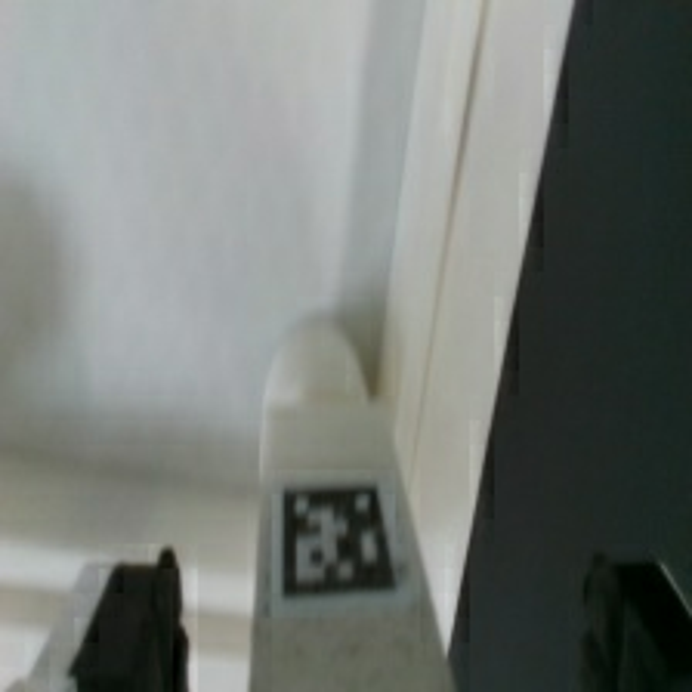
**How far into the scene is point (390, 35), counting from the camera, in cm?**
13.3 cm.

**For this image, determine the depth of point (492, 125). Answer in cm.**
11.7 cm.

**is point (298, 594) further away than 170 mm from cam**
No.

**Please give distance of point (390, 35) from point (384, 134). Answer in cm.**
1.5 cm.

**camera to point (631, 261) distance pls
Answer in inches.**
6.2 in.

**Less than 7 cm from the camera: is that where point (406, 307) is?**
No.

